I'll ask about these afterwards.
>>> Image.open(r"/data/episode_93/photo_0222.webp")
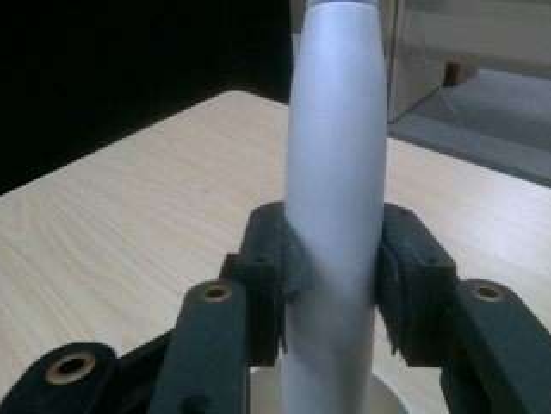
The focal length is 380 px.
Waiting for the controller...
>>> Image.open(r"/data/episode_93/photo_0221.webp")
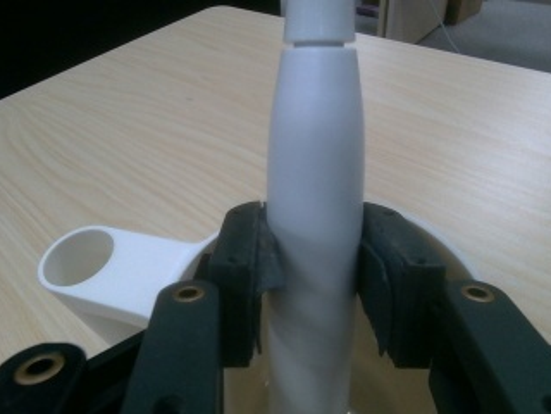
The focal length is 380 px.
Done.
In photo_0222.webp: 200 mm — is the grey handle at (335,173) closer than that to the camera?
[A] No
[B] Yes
[B]
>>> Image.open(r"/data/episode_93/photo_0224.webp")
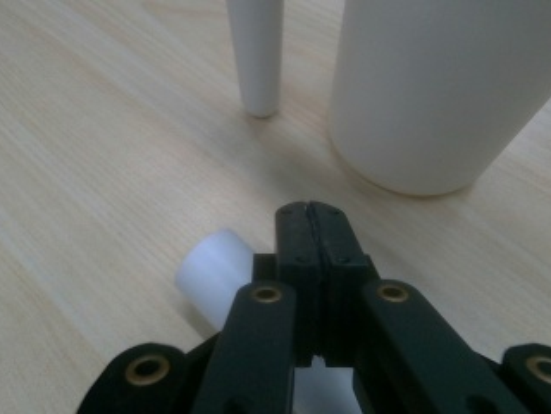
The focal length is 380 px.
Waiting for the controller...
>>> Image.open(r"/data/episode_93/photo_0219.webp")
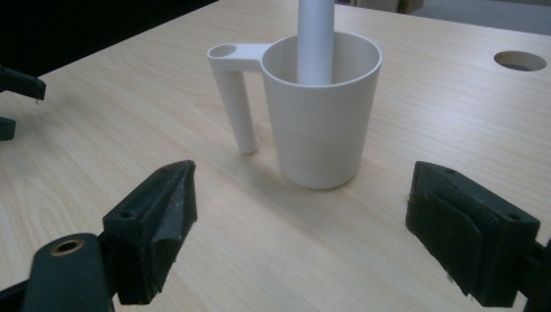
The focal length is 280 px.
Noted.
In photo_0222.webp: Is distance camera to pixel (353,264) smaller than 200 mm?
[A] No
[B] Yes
[B]
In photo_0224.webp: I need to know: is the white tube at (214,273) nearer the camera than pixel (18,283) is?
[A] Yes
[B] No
[A]
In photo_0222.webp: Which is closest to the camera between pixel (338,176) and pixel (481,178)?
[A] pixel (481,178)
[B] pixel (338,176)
[B]
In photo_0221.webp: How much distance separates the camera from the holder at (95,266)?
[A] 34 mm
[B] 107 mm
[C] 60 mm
[B]
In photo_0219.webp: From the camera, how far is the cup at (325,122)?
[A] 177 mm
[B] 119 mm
[A]
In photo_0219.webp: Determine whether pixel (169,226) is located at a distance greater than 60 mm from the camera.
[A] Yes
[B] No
[A]
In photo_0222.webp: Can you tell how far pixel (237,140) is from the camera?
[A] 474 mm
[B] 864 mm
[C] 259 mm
[A]
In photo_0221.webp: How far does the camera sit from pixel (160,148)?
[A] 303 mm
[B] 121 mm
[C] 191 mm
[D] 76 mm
[A]
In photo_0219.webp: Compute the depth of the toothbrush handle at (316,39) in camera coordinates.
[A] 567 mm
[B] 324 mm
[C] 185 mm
[C]
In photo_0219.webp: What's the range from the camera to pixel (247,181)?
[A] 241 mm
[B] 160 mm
[A]
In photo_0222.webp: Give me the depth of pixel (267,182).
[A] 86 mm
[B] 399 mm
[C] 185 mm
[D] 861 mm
[B]
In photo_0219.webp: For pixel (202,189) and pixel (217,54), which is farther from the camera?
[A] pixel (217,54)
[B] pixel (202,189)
[B]
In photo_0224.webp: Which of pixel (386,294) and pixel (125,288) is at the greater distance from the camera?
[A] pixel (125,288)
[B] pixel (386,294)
[A]
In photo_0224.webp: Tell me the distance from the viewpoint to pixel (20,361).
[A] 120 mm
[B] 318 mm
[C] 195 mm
[A]
